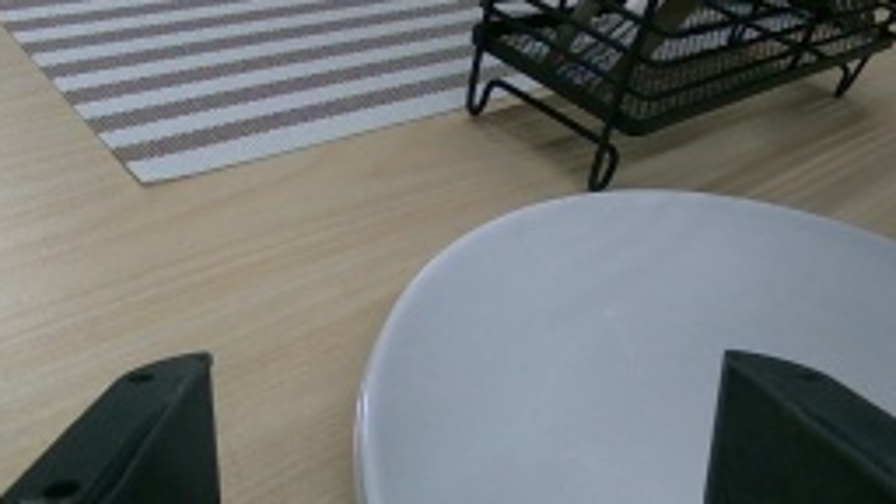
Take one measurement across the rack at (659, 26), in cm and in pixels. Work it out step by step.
Real span ≈ 17.5 cm
Edges: (474, 59), (866, 59)
Apparent span = 866 - 474 = 392 px
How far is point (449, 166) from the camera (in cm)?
27.0
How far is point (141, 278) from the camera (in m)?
0.207
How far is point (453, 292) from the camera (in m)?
0.185
